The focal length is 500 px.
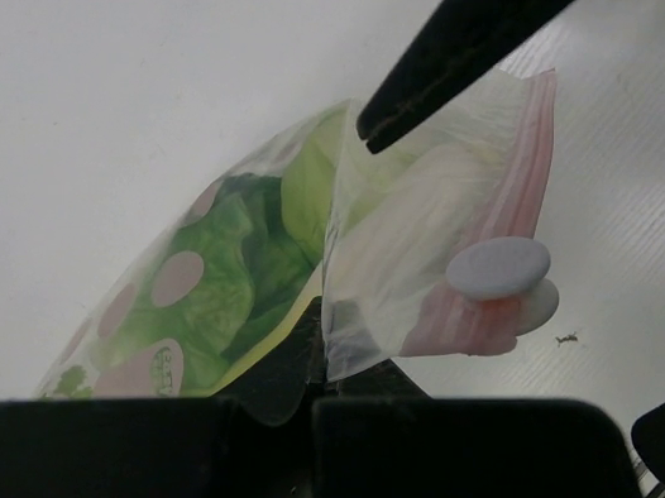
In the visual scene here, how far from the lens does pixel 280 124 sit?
13.24 inches

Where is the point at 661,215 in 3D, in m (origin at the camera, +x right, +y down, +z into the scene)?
(0.192, -0.020, 0.278)

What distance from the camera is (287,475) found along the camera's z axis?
54 millimetres

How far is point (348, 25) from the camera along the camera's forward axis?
320mm

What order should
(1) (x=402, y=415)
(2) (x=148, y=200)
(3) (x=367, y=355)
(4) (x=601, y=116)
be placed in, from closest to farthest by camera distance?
(1) (x=402, y=415)
(3) (x=367, y=355)
(4) (x=601, y=116)
(2) (x=148, y=200)

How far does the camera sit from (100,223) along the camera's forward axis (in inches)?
14.88

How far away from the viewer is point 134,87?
0.364m

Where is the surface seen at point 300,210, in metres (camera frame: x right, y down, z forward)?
(-0.011, -0.013, 0.167)

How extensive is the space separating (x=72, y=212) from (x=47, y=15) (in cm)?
14.9

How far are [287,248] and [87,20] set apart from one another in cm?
31.3

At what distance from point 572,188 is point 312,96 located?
0.174m

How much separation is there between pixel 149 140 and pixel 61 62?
3.80 inches

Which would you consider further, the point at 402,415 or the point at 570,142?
the point at 570,142

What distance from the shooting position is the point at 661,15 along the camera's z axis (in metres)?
0.272

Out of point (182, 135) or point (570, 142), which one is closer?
point (570, 142)

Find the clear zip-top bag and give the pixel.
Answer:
(402, 259)

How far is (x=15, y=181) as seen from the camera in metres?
0.397

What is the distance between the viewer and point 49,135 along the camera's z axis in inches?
15.18
